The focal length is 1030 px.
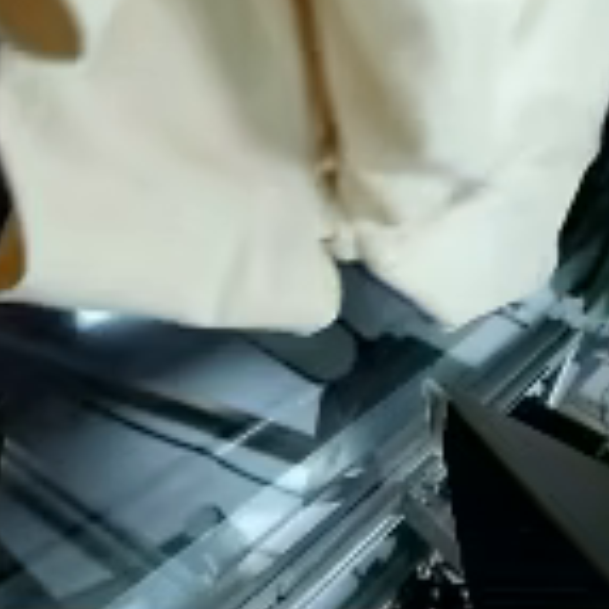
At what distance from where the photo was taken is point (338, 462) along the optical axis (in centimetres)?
56.4

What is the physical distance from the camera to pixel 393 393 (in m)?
0.59

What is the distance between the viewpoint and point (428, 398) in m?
0.64

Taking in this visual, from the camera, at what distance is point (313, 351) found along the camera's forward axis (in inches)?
18.72

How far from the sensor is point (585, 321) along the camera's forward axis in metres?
0.96

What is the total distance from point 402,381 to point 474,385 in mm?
161

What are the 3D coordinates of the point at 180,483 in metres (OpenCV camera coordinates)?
(-0.051, 0.074, 0.421)

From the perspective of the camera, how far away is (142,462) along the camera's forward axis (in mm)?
388

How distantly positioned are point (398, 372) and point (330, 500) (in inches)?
3.20

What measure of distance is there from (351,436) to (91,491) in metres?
0.22

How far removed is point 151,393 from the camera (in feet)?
1.22

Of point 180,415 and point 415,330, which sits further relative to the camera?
point 415,330

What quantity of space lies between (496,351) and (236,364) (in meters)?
0.37

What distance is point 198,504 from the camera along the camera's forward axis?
1.452 ft

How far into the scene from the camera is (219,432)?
430 mm

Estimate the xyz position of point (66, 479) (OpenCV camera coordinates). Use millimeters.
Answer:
(-82, 60, 349)

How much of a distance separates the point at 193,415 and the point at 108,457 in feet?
0.16

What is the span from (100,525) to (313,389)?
5.70 inches

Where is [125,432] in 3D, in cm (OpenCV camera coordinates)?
(-6.4, 4.6, 36.7)
